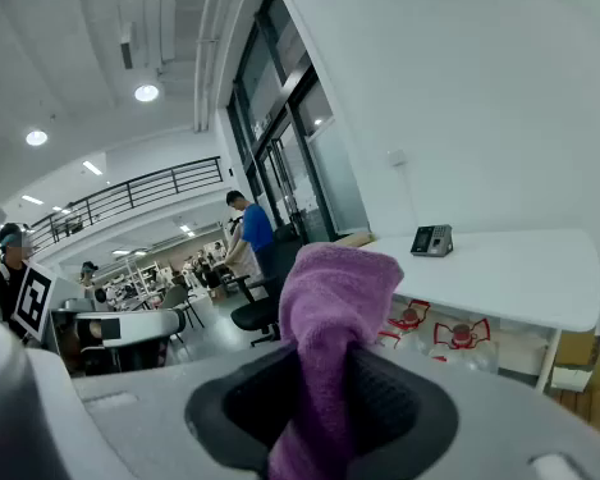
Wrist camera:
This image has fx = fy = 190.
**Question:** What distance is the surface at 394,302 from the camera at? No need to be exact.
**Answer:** The surface at 394,302 sits about 3 feet away.

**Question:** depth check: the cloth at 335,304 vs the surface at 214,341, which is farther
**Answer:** That's the surface at 214,341.

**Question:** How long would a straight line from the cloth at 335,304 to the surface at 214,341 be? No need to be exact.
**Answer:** I'd say 9 feet.

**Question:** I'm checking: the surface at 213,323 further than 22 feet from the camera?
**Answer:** Nope

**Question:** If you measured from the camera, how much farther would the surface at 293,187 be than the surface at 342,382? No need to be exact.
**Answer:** Just about 9 feet.

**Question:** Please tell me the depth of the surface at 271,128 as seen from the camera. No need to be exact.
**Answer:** I'd estimate 9 feet.

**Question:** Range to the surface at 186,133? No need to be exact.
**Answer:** Around 16 feet.

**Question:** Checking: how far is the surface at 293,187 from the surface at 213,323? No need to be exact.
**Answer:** 9 feet

